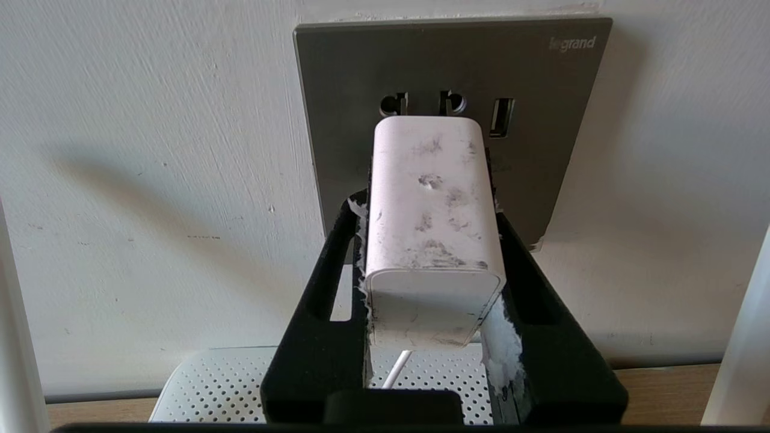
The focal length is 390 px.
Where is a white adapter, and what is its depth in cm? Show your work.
Location: (434, 256)
Opposite edges: (368, 232), (497, 232)
Span in the image = 497 - 368 = 129 px
Physical span ≈ 2.9 cm
Distance from the camera = focal length * physical span / span in the image = 390 * 2.9 / 129 = 8.8 cm
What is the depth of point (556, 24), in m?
0.104
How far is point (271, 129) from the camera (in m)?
0.130
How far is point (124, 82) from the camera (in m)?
0.118
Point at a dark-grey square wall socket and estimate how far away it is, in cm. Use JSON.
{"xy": [501, 73], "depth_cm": 11.2}
